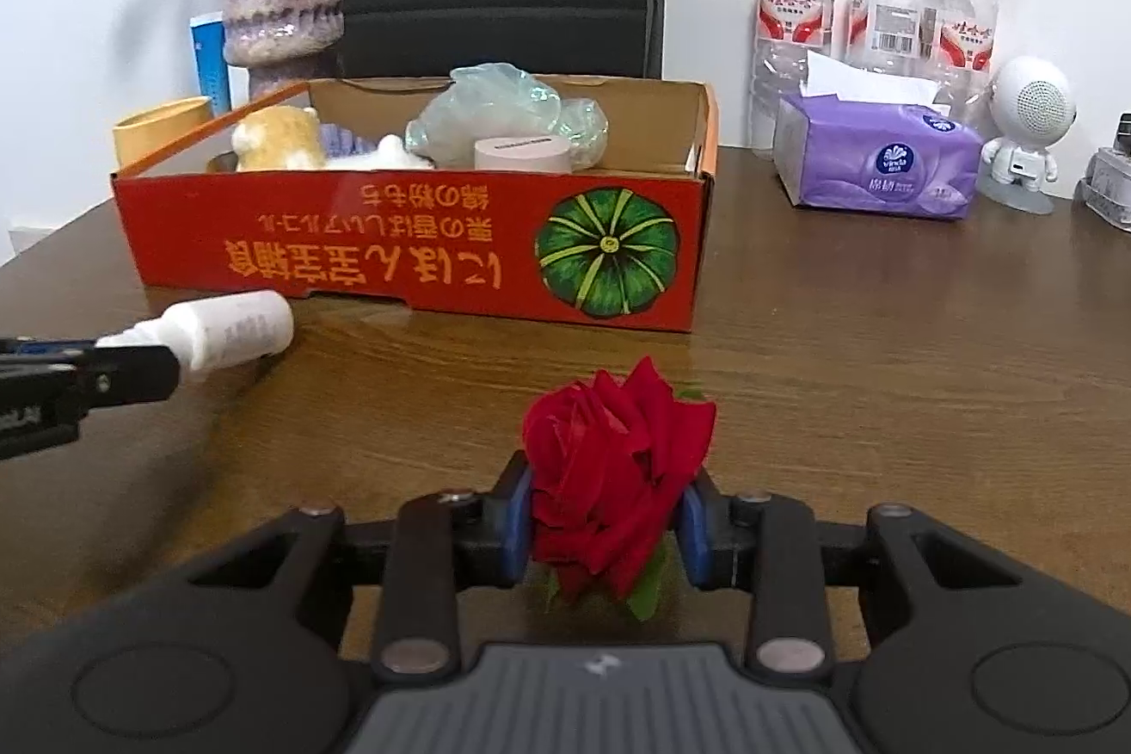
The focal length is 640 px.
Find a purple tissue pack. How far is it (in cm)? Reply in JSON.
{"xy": [903, 159], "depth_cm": 39.4}
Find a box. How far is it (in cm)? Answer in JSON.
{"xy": [602, 244], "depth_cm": 26.1}
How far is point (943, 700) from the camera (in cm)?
4.5
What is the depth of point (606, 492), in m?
0.119
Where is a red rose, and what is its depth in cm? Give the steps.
Location: (616, 454)
Endpoints: (523, 430), (671, 514)
Span in the image = √((671 - 523)² + (514 - 430)²) = 170 px
Real span ≈ 3.5 cm
Distance = focal length · real span / span in the image = 640 · 3.5 / 170 = 13.2 cm
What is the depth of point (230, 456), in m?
0.203
